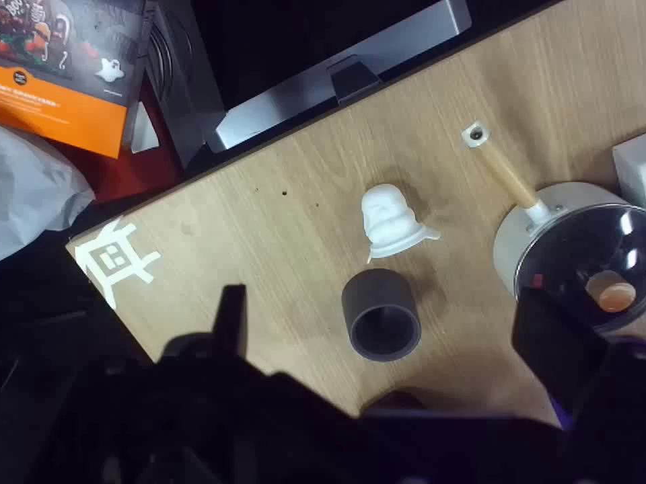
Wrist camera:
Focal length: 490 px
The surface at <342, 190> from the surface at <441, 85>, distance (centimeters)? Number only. 16.2
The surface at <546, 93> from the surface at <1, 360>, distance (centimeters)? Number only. 153.9
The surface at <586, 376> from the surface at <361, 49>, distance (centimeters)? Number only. 125.9
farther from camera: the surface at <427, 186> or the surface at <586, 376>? surface at <427, 186>
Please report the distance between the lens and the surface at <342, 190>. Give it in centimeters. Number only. 61.0
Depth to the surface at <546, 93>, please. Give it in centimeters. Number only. 56.7
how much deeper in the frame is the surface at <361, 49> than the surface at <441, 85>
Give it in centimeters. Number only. 71.3
